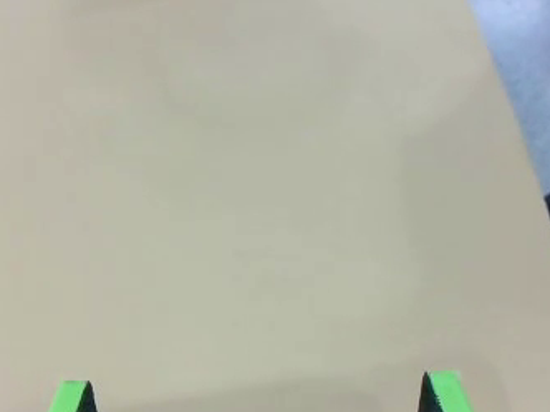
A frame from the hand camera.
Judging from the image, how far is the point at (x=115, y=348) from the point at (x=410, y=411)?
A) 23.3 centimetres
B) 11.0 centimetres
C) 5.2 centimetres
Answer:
A
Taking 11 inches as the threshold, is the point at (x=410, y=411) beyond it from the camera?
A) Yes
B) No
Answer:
A
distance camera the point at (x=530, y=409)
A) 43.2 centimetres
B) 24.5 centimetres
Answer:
A
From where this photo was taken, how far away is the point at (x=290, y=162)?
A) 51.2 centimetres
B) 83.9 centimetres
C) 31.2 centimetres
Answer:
A
